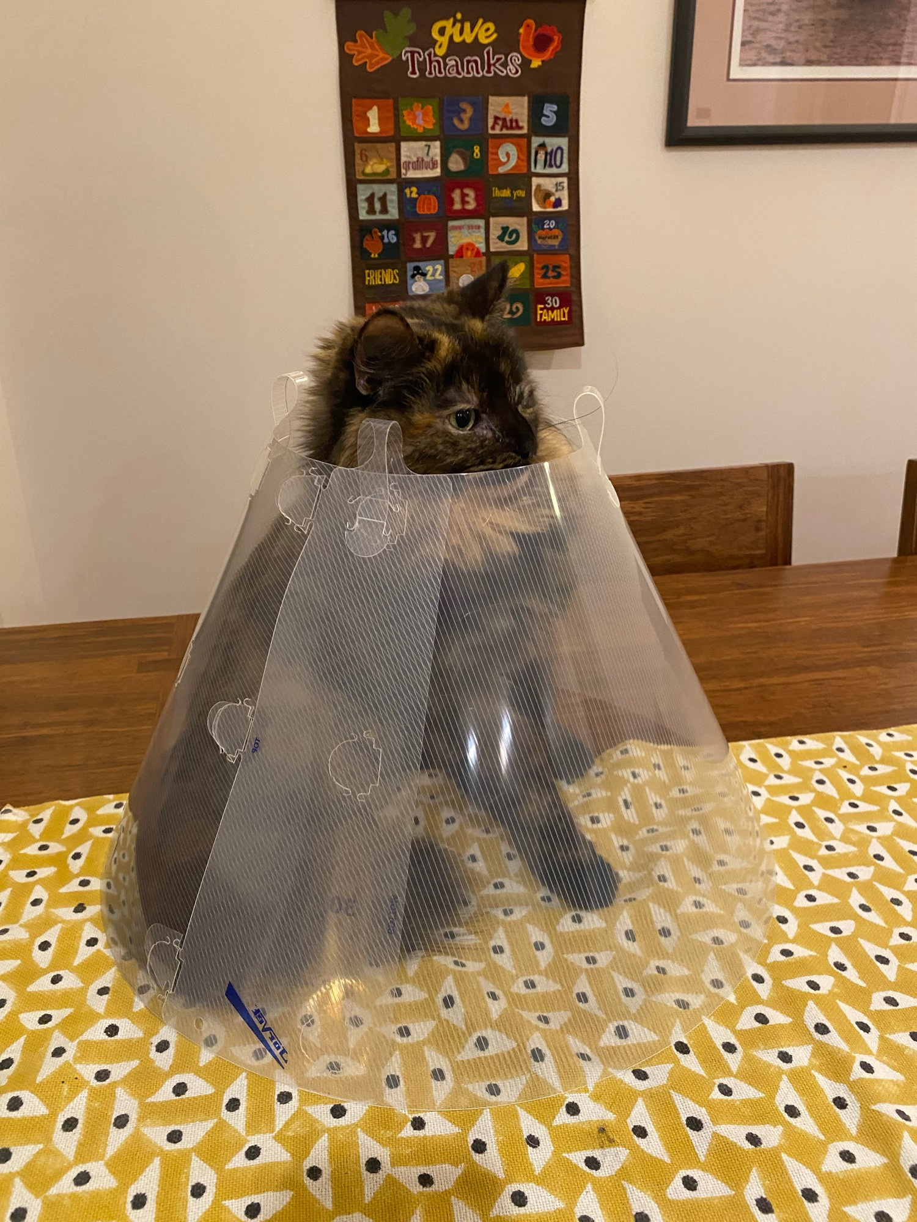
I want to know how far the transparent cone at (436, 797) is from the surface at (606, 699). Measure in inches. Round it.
4
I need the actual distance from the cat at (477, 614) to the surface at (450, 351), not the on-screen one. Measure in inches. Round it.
8
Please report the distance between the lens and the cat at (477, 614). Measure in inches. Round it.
20
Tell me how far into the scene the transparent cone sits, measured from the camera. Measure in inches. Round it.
19
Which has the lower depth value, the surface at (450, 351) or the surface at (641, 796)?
surface at (641, 796)
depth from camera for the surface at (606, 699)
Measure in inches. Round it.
20
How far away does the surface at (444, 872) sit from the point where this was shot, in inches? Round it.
19
